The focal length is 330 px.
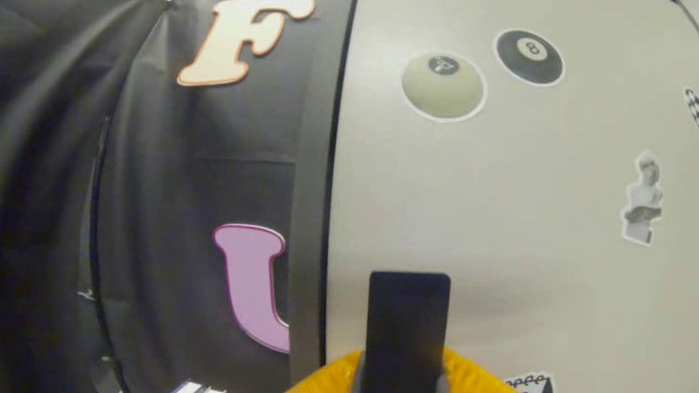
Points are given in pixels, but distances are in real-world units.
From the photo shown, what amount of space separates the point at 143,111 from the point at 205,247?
1.395 ft

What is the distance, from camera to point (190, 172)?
648 millimetres

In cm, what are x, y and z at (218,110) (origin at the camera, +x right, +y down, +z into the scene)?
(-29.5, -21.9, 66.3)

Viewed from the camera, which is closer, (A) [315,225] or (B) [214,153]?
(A) [315,225]

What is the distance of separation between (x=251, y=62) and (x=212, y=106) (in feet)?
0.475

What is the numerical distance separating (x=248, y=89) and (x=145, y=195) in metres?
0.354

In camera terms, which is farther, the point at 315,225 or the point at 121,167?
the point at 121,167

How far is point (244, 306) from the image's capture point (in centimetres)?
60.3

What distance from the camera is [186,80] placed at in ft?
2.223

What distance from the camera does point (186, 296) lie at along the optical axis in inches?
24.01

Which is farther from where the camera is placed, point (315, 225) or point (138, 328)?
point (138, 328)

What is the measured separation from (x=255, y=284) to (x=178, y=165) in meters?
0.339

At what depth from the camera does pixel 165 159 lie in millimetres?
654

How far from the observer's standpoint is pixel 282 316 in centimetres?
59.5

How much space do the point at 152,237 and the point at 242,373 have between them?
391 mm

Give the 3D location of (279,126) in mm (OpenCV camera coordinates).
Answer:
(-145, -164, 647)

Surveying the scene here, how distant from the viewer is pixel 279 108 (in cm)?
65.3

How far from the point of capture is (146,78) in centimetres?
68.5

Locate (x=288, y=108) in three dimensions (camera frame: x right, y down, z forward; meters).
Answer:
(-0.130, -0.209, 0.651)

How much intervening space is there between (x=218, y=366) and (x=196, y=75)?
30.01 inches

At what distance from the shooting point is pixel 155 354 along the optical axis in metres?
0.581
